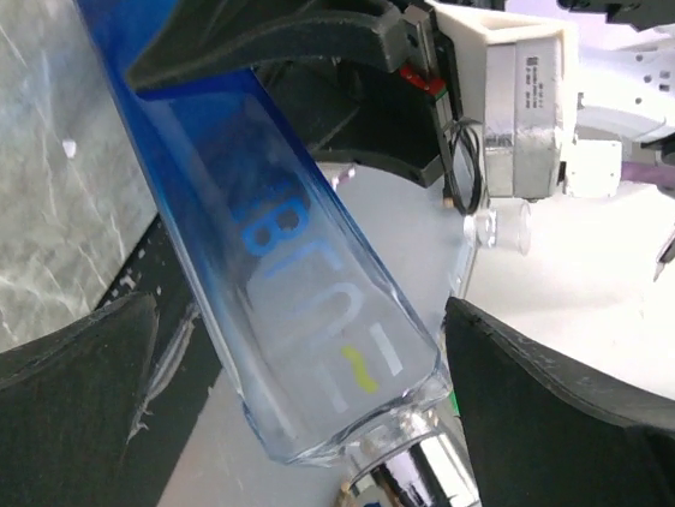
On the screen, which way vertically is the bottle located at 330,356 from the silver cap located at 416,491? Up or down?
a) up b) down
a)
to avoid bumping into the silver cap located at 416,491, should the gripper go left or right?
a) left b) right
a)
